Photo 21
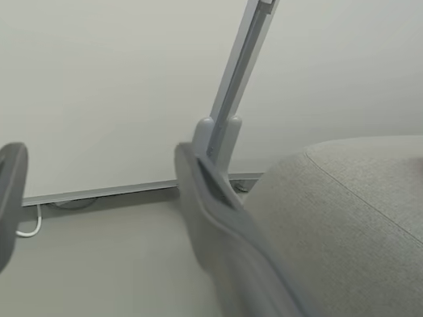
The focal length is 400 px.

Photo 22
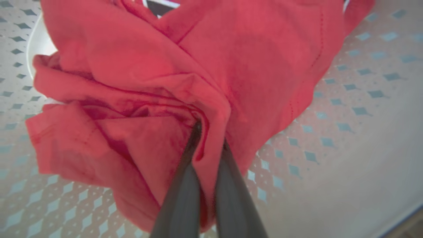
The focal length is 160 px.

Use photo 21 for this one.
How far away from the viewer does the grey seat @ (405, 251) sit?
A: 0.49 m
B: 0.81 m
A

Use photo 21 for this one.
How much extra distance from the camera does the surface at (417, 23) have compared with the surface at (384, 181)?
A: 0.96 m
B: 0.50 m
B

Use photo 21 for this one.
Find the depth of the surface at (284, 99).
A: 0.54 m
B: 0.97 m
B

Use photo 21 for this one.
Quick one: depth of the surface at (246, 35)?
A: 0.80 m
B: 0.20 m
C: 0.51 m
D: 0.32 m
A

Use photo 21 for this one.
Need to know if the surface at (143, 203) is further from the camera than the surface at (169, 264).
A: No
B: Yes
B

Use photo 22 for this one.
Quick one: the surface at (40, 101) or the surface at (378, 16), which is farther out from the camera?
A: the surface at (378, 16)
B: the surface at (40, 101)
B

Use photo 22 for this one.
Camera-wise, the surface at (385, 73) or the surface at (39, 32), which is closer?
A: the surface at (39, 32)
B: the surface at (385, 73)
B

